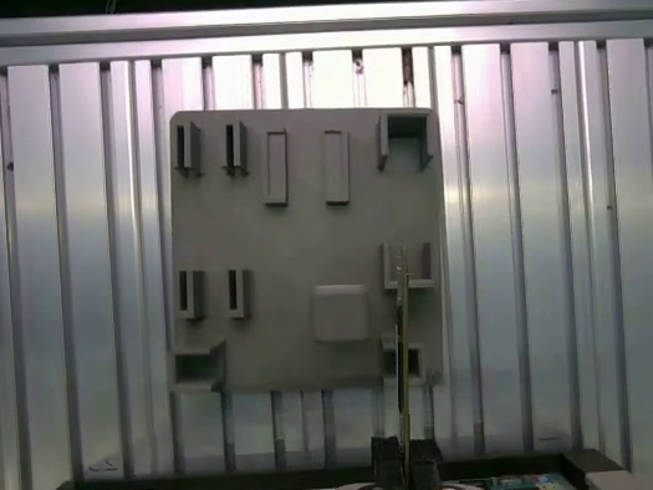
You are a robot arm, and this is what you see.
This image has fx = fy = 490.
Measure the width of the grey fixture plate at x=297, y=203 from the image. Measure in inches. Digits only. 8.0
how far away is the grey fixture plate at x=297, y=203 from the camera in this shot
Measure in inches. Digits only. 15.0
